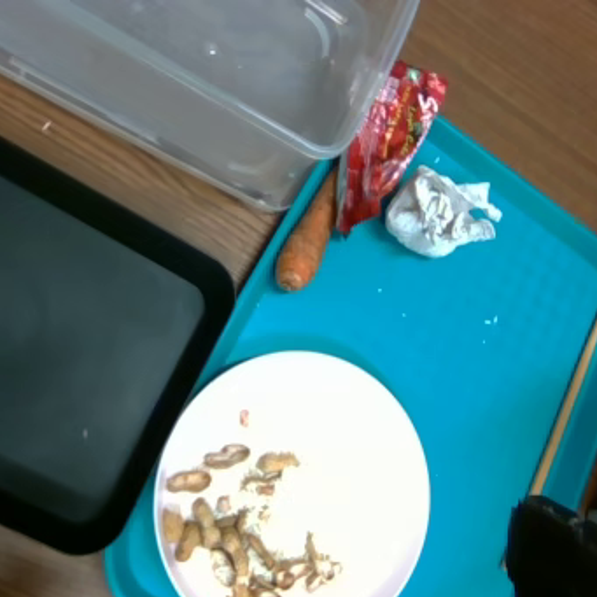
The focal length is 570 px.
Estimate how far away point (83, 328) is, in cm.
35.7
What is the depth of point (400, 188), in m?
0.431
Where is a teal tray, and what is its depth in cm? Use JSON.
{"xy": [466, 324], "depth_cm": 43.5}
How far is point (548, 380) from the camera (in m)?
0.450
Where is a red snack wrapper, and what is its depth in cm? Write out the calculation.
Location: (375, 160)
Endpoints: (338, 226), (425, 74)
Span in pixels = sqrt((425 - 338)**2 + (226 - 74)**2) = 175 px
Real span ~ 12.8 cm
Distance from the camera = focal length * real span / span in pixels = 570 * 12.8 / 175 = 41.7 cm
